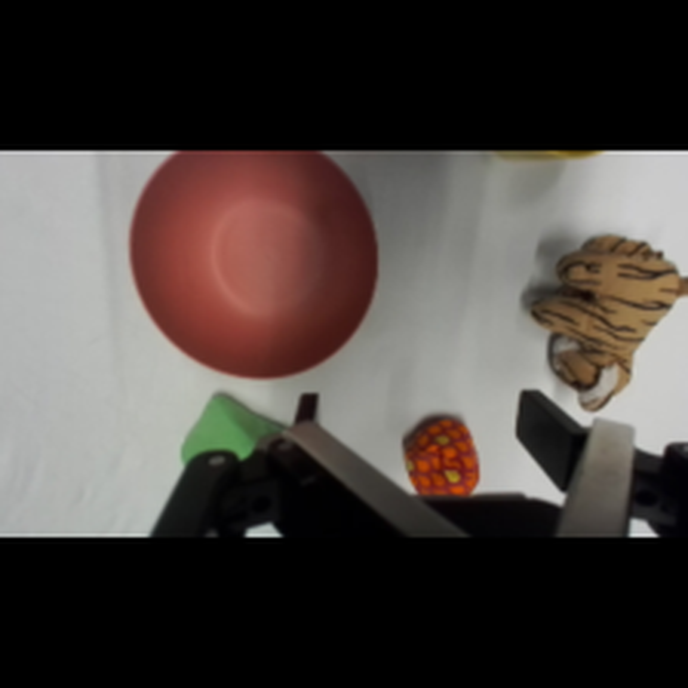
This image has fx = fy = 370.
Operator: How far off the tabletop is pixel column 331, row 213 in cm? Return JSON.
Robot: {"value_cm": 1.6}
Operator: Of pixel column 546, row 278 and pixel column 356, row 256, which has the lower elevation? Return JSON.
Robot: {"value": "pixel column 546, row 278"}
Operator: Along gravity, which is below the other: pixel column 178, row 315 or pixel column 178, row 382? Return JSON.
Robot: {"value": "pixel column 178, row 382"}
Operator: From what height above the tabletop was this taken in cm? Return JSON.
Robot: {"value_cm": 32.8}
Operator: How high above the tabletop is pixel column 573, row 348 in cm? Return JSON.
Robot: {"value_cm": 2.8}
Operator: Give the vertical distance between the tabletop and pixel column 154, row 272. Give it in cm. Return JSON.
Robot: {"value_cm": 4.5}
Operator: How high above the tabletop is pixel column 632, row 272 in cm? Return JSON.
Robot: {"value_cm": 6.5}
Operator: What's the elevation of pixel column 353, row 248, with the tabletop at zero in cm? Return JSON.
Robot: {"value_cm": 2.6}
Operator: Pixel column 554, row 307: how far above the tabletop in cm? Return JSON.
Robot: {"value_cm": 3.7}
